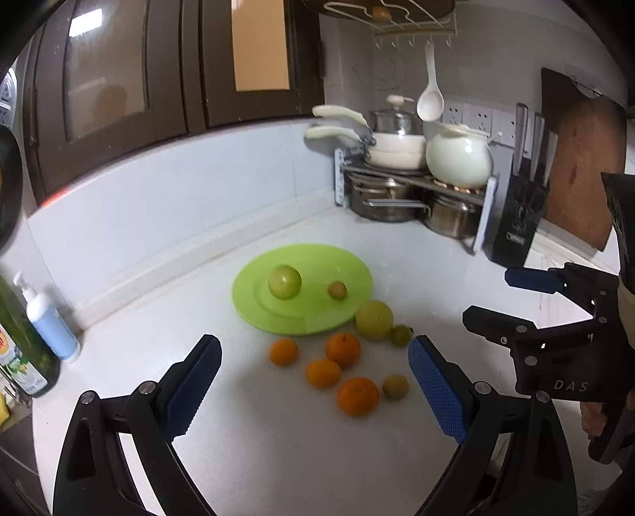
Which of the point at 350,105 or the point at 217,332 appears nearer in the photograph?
the point at 217,332

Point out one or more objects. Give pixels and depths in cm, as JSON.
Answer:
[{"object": "green apple", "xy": [285, 281], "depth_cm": 34.6}, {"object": "lime-green plate", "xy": [254, 310], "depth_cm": 33.8}, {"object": "white kettle", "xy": [460, 159], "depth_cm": 37.3}, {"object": "small brownish fruit", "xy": [337, 290], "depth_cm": 35.2}, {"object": "large yellow-green fruit", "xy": [374, 320], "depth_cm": 27.7}]

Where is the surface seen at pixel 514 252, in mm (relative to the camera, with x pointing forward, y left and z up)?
(378, -411, 35)

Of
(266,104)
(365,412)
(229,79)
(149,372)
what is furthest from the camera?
(266,104)

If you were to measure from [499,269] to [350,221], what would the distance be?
376 millimetres

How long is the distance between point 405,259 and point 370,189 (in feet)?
0.65

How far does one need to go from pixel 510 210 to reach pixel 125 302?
77.7 centimetres

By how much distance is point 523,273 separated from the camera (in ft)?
0.49

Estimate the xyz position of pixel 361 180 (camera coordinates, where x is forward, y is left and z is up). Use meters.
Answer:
(0.542, -0.110, 0.210)

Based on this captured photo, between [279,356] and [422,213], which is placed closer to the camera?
[279,356]

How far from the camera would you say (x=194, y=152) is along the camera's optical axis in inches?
14.81

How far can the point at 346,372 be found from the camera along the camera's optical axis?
264mm

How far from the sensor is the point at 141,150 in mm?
345

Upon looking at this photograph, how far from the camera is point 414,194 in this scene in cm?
54.0

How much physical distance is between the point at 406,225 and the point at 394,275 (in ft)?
0.74

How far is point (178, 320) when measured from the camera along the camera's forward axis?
341 millimetres

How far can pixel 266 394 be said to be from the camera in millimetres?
244

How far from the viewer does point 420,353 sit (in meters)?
0.10
